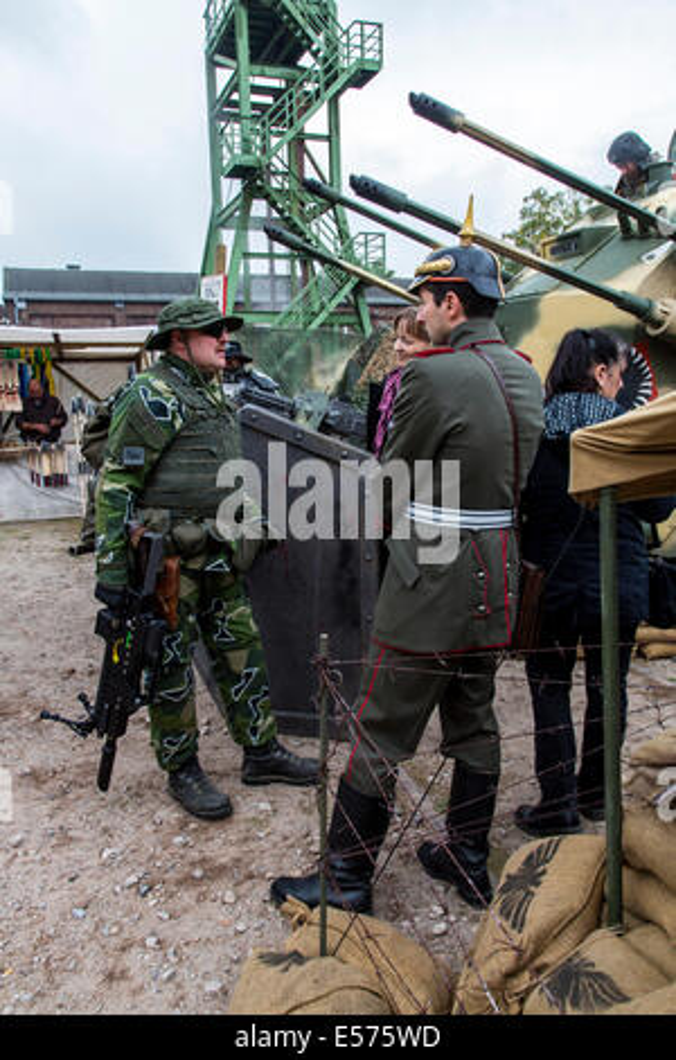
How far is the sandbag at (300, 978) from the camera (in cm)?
177.7
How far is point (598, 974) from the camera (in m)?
1.62
